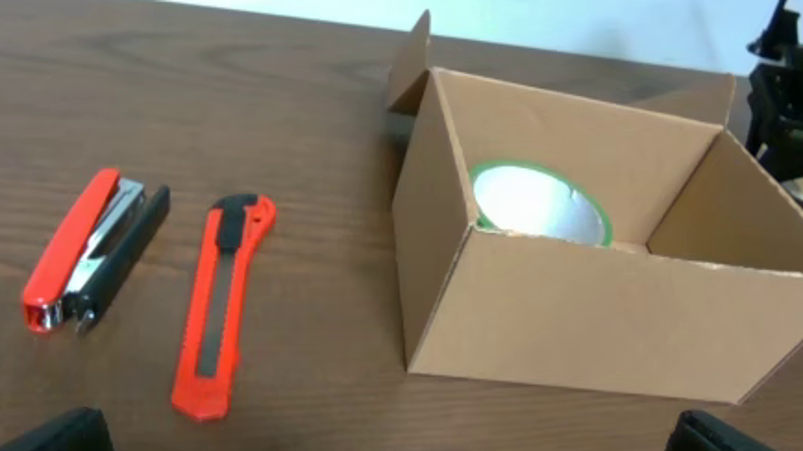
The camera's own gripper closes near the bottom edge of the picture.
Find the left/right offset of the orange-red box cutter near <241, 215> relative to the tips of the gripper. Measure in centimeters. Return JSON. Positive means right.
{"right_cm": -8}

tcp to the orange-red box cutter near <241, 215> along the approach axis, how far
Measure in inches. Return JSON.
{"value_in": 9}

